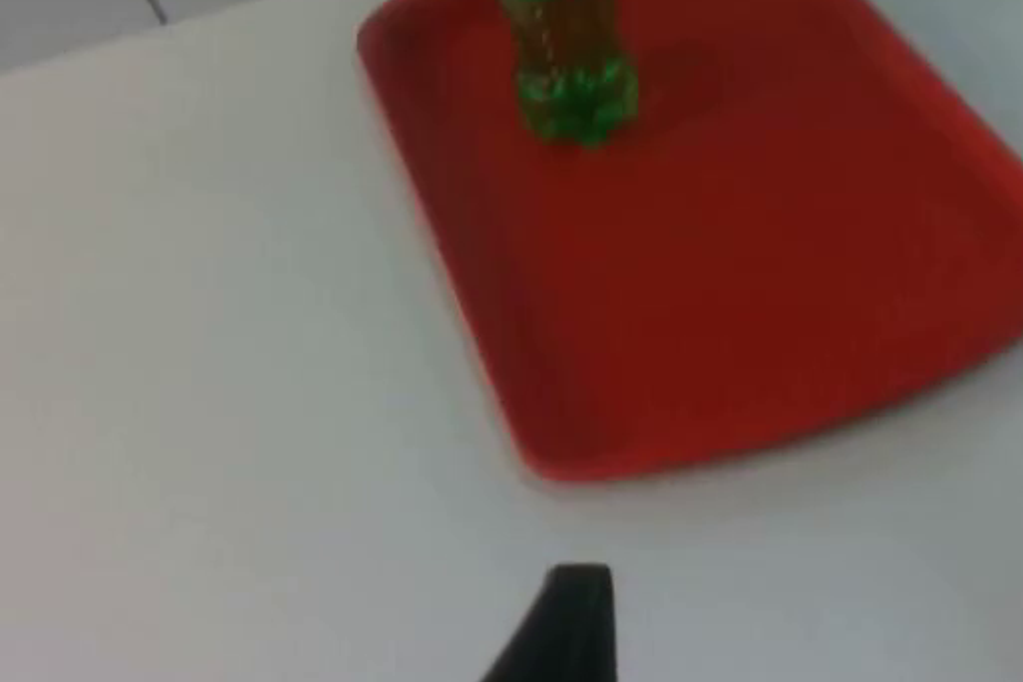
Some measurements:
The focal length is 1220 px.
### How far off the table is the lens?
40.1 cm

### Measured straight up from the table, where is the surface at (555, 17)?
8.2 cm

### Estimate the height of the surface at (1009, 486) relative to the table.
0.0 cm

